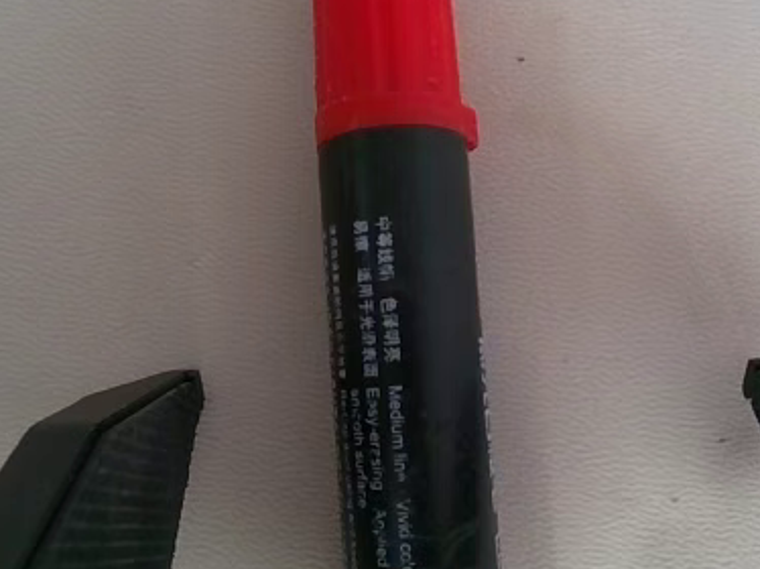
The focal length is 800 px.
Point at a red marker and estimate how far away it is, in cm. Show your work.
Position in the image: (397, 127)
Edges: (332, 346), (480, 337)
Apparent span = √((480 - 332)² + (346 - 337)²) = 148 px
Physical span ≈ 1.7 cm
Depth = focal length · physical span / apparent span = 800 · 1.7 / 148 = 9.2 cm
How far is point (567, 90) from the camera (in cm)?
10.4
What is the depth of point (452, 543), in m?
0.085
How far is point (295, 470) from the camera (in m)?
0.099
